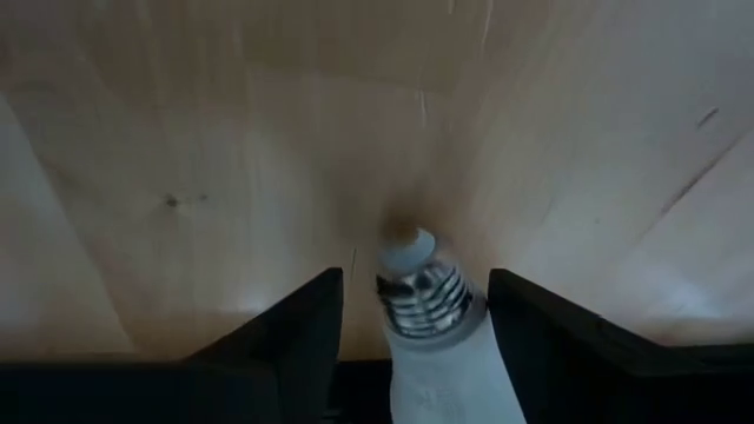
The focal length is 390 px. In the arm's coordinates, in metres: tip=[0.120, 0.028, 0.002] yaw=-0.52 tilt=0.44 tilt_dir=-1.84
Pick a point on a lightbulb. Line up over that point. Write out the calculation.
Lightbulb: at (438, 336)
Going straight down, the gripper lands at: (417, 280)
Error right in the image ≈ 0.004 m
Error up in the image ≈ -0.009 m
Image right, in the arm's axes = (cos(yaw), sin(yaw)) = (cos(-0.52), sin(-0.52)) = (0.868, -0.497)
Image up, in the arm's axes = (-sin(yaw), cos(yaw)) = (0.497, 0.868)
Move = error right · image right + error up · image up = 0.004 · (0.868, -0.497) + (-0.009) · (0.497, 0.868) = (-0.001, -0.010) m
New position = tip + move = (0.120, 0.028) + (-0.001, -0.010) = (0.119, 0.018) m
Length of the move = √((-0.001)² + (-0.010)²) = 0.010 m
Lined up to begin with (within 0.02 m)? 0.010 < 0.02, so yes
